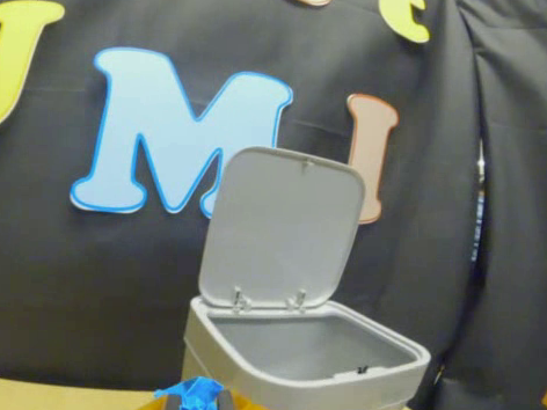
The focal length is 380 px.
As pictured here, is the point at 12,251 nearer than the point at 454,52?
Yes

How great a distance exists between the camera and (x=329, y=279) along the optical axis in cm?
55.1

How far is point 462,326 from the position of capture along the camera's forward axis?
2.947 ft

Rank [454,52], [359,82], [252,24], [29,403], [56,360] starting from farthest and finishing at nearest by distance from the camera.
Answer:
[454,52] > [359,82] > [252,24] > [56,360] > [29,403]

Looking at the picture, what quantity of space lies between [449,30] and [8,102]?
52.45 inches

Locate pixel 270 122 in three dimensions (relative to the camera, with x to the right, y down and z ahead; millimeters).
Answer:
(-1, -191, 740)

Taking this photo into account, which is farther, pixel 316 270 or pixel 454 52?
pixel 454 52

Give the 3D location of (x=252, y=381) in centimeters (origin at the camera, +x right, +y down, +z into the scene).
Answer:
(-1.1, 15.0, 25.1)

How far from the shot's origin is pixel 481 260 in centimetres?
94.5

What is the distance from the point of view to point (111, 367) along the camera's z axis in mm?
611

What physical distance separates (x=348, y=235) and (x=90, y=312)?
1.557 feet

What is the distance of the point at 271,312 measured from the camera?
485 millimetres

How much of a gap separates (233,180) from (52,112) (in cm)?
35.8

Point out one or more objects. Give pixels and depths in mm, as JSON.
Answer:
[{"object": "bin", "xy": [305, 366], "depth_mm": 504}]

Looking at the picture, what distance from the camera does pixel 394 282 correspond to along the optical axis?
37.73 inches

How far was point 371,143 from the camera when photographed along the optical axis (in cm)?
87.7

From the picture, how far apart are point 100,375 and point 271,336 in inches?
15.66

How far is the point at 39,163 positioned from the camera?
0.524m
